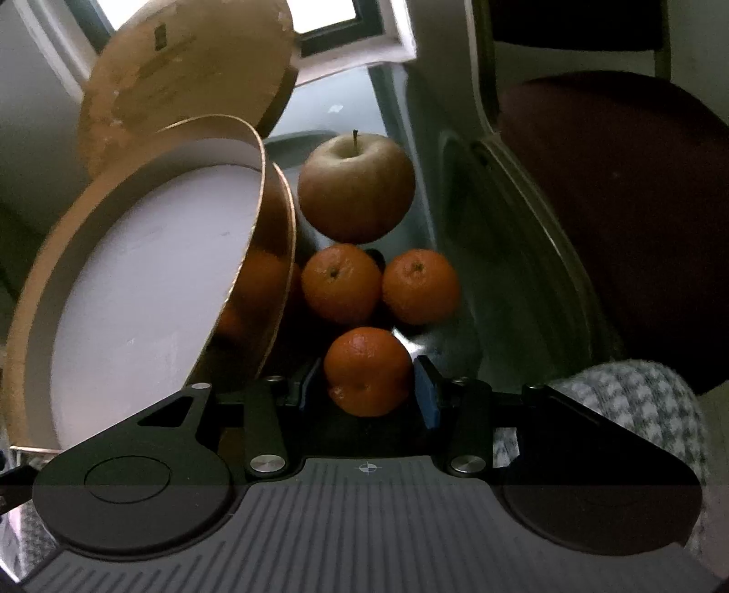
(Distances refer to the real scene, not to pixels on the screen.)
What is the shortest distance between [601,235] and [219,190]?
0.32 m

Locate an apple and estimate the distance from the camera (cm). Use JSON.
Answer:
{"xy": [356, 187], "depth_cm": 18.6}

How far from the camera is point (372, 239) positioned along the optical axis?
0.688 feet

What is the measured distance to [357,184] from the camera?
0.19m

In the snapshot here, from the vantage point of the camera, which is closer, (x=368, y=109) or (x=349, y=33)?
(x=368, y=109)

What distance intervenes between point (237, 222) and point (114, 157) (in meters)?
0.27

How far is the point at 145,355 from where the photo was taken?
0.702ft

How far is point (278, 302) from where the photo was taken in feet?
0.54

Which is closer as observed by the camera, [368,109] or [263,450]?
[263,450]

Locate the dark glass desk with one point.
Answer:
(456, 237)

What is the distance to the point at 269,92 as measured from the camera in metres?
0.31

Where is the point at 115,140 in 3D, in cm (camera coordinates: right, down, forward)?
(-34.3, -20.4, 32.2)

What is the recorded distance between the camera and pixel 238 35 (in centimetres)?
28.9

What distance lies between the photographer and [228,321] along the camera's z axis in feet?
0.41

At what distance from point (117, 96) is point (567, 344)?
573mm

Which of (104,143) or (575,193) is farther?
(104,143)

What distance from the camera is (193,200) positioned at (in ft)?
0.95

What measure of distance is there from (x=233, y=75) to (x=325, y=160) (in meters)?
0.24

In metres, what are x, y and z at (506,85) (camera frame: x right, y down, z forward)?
(0.154, -0.241, 0.319)
